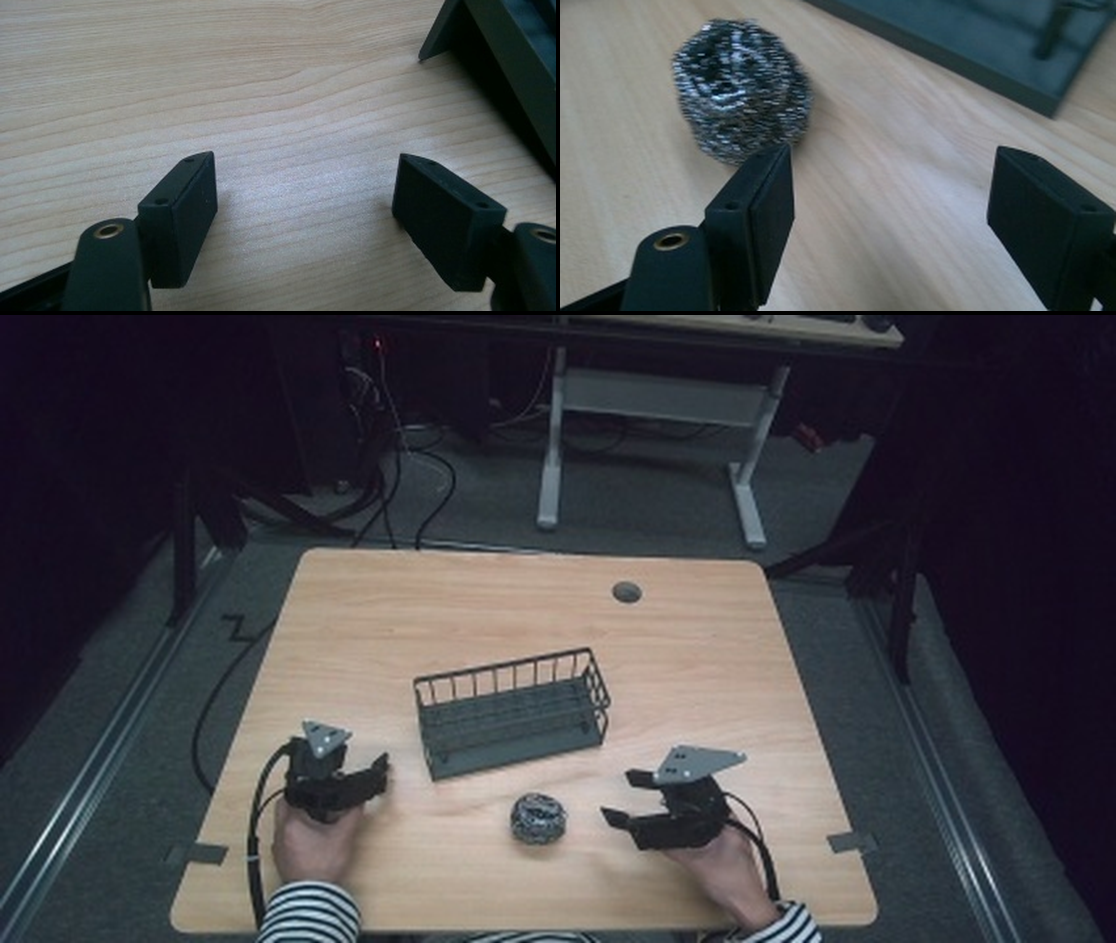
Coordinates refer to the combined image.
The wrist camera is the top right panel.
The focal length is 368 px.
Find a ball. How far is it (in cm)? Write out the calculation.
Pixel: (741, 89)
Edge pixels: (682, 109), (799, 64)
Apparent span = sqrt((799 - 682)**2 + (109 - 64)**2) = 125 px
Real span ~ 5.4 cm
Depth = focal length * real span / apparent span = 368 * 5.4 / 125 = 15.9 cm
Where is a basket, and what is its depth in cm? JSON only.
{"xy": [977, 4], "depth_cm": 18.8}
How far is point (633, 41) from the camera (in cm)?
23.9
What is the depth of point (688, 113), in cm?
15.6
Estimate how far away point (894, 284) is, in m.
0.140
